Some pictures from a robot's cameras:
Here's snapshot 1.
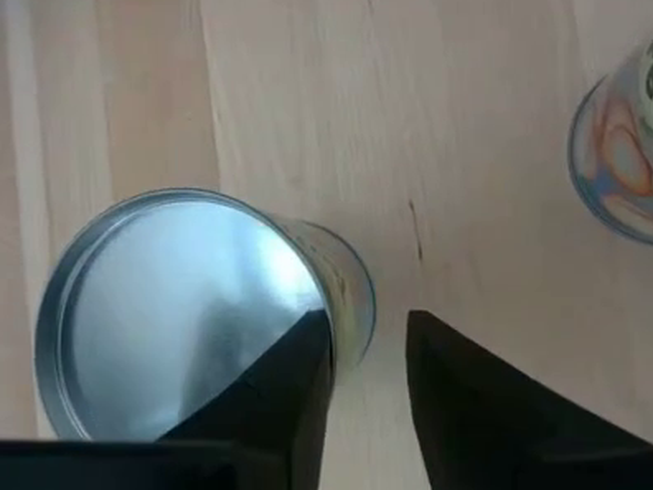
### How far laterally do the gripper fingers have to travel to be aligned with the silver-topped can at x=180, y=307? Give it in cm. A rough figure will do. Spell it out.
Left: four centimetres

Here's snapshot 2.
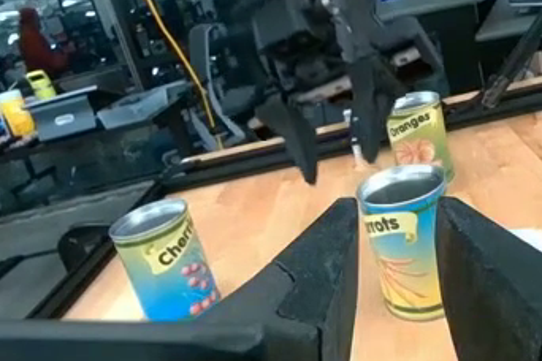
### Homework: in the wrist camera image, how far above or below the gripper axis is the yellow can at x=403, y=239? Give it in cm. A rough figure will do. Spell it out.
Down: thirteen centimetres

